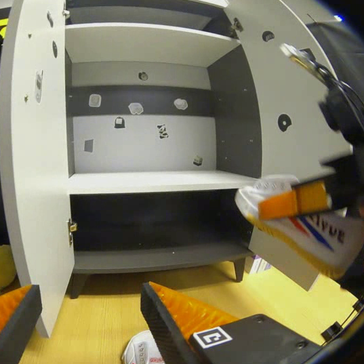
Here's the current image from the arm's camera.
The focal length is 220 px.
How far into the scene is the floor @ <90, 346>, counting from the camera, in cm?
28.6 cm
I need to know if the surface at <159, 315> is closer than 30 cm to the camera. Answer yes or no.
yes
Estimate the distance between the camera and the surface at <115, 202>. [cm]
66.5 cm
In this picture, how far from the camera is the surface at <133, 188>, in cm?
41.6 cm
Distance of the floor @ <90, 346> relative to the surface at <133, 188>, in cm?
38.3 cm
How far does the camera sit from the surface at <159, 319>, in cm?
10.3 cm
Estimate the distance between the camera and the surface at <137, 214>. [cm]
70.0 cm
